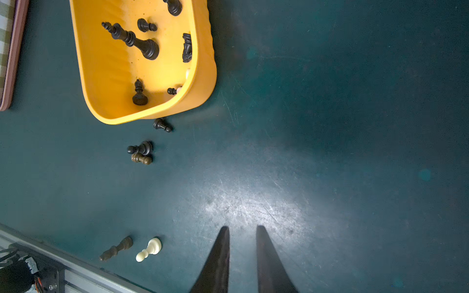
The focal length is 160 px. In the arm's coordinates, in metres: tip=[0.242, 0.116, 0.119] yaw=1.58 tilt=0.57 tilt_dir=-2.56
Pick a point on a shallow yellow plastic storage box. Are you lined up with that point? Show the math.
Shallow yellow plastic storage box: pixel (113, 64)
Where the gripper would land: (267, 188)
Error right in the picture: about -0.212 m
Error up in the picture: about 0.156 m
Picture right, in the arm's axes = (cos(yaw), sin(yaw)) = (cos(1.58), sin(1.58)) = (-0.009, 1.000)
Picture up, in the arm's axes = (-sin(yaw), cos(yaw)) = (-1.000, -0.009)
Move = error right * picture right + error up * picture up = -0.212 * (-0.009, 1.000) + 0.156 * (-1.000, -0.009) = (-0.154, -0.213) m
Goal = tip + move = (0.242, 0.116) + (-0.154, -0.213) = (0.088, -0.097) m
Length of the move = sqrt((-0.154)^2 + (-0.213)^2) = 0.263 m
Lined up (within 0.02 m)? 0.263 >= 0.02, so no
